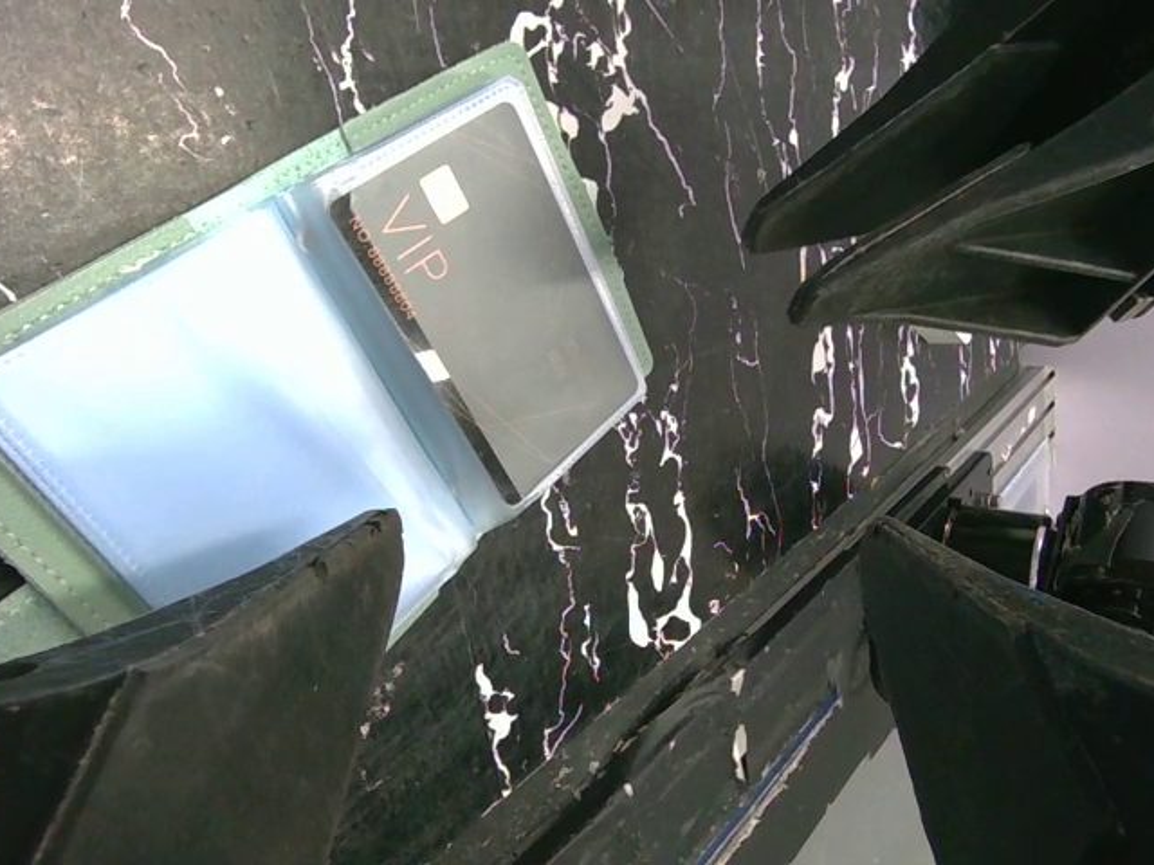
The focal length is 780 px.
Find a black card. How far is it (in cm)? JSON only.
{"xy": [455, 229], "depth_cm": 17.8}
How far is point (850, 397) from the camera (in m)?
0.390
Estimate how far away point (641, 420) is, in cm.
26.5
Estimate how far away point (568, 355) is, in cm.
20.7
